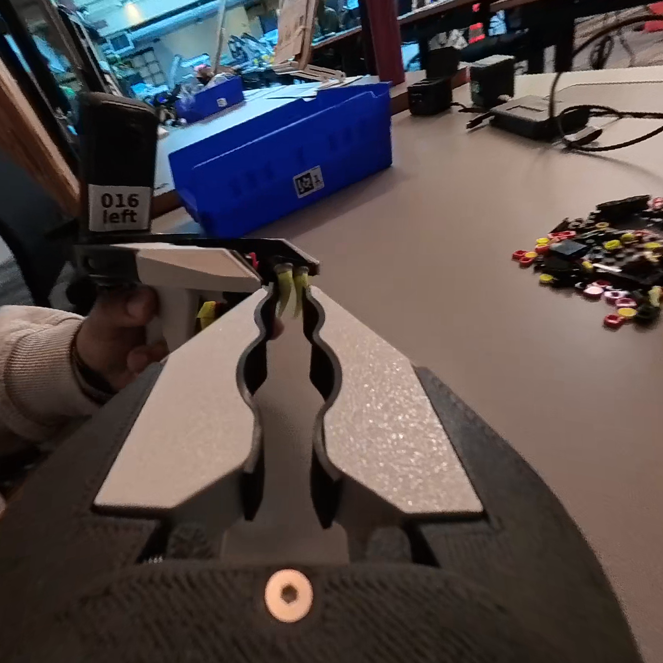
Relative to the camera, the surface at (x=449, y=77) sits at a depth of 69 centimeters.
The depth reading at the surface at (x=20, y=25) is 54 centimeters.
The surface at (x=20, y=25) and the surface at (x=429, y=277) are 73 centimeters apart.
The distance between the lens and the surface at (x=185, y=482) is 7 centimeters.
